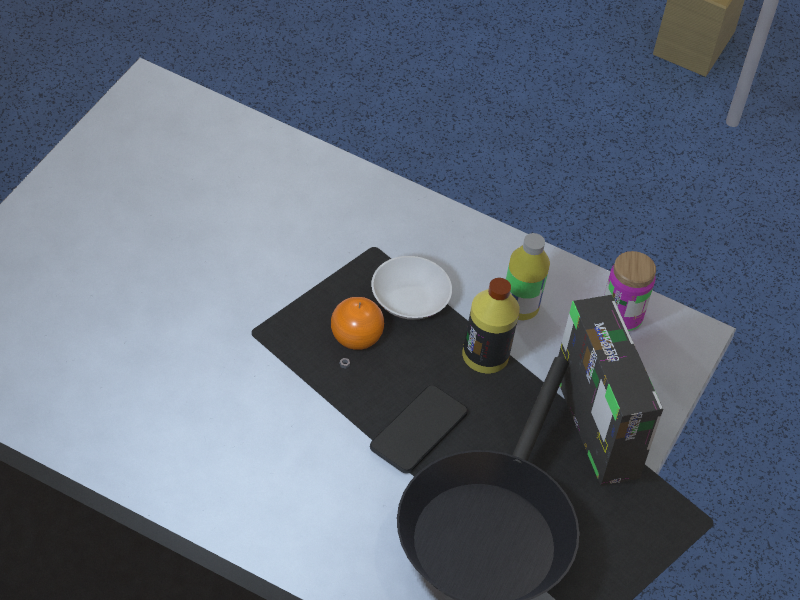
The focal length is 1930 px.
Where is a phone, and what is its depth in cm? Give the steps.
Pixel: (418, 429)
Endpoints: (402, 412), (435, 445)
Size in pixels = √((435 − 402)² + (445 − 412)²) = 47 px
Real size ≈ 6.8 cm
Depth = focal length × real size / size in pixels = 1930 × 6.8 / 47 = 279.2 cm
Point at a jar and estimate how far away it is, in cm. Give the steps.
Pixel: (632, 286)
Endpoints: (607, 283), (649, 296)
Size in pixels = √((649 − 607)² + (296 − 283)²) = 44 px
Real size ≈ 6.2 cm
Depth = focal length × real size / size in pixels = 1930 × 6.2 / 44 = 272.0 cm
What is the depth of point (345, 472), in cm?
259.8
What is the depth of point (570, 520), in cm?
253.7
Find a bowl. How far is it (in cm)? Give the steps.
Pixel: (411, 287)
Endpoints: (372, 288), (451, 288)
Size in pixels = 451 − 372 = 79 px
Real size ≈ 11.5 cm
Depth = focal length × real size / size in pixels = 1930 × 11.5 / 79 = 280.9 cm
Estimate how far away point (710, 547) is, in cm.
338.2
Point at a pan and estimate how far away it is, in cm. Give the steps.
Pixel: (491, 518)
Endpoints: (407, 486), (551, 477)
Size in pixels = √((551 − 407)² + (486 − 477)²) = 144 px
Real size ≈ 19.4 cm
Depth = focal length × real size / size in pixels = 1930 × 19.4 / 144 = 260.0 cm
